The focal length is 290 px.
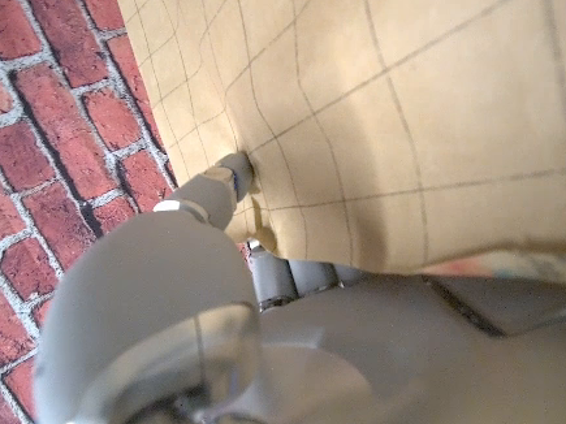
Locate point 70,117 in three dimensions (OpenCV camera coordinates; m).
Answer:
(-0.315, -0.128, 0.427)

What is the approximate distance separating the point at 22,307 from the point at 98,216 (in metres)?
0.158

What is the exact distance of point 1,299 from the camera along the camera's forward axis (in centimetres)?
40.7

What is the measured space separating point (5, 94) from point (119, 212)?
0.205 m

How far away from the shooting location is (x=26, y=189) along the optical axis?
1.347 feet

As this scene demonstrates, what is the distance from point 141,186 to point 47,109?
0.515 feet

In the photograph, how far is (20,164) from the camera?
407 mm

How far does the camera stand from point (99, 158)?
44.2 cm

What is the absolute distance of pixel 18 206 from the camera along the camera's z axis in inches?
16.09

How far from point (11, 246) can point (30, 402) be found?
219 mm

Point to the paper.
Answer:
(427, 96)

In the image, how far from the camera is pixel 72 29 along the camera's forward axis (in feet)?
1.392

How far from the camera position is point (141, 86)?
460 millimetres

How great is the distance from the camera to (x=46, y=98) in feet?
1.363

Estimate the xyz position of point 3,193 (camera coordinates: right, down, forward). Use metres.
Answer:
(-0.396, -0.024, 0.403)
